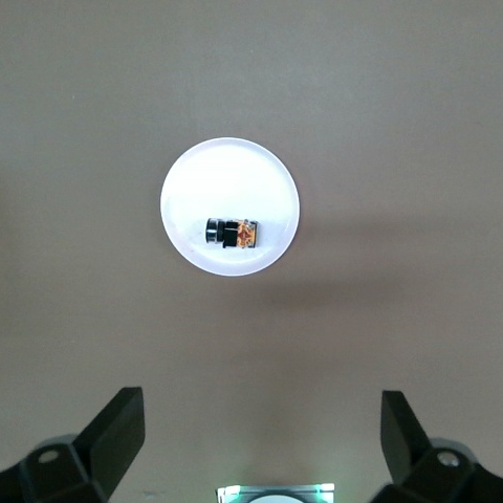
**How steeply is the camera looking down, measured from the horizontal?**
Roughly 75°.

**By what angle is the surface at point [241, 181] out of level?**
Roughly 2°.

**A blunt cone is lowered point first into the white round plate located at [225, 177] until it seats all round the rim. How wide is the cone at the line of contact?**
Roughly 17cm.

